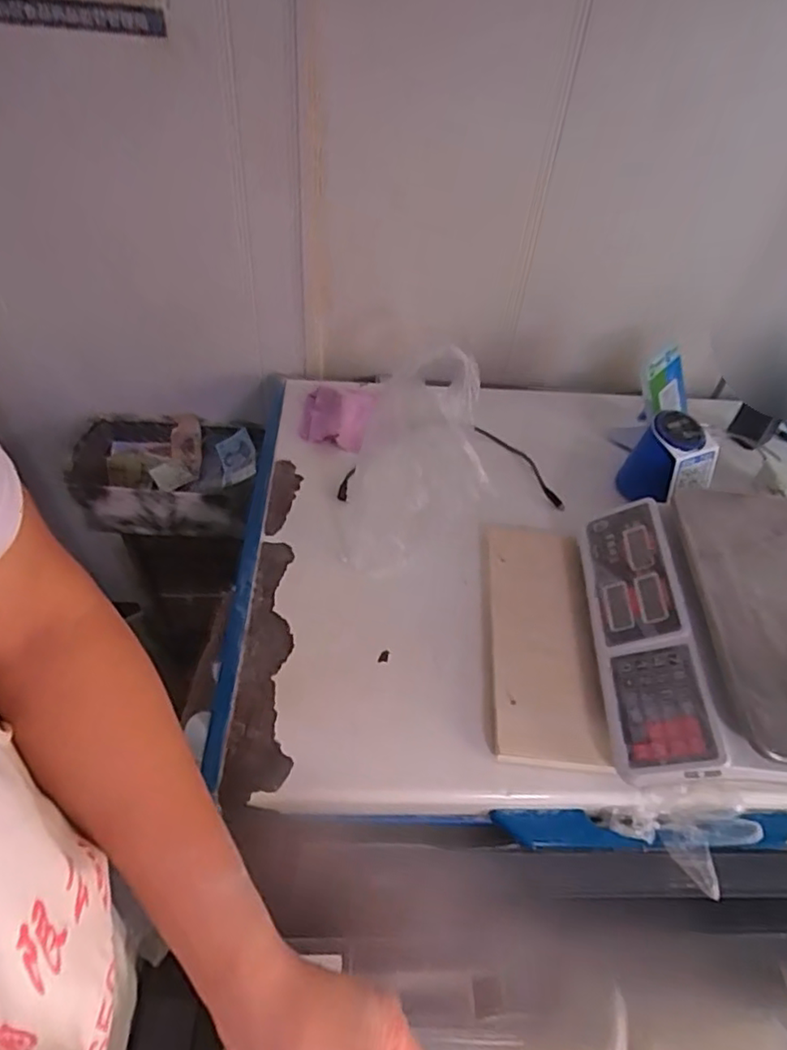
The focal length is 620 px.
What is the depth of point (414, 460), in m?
0.69
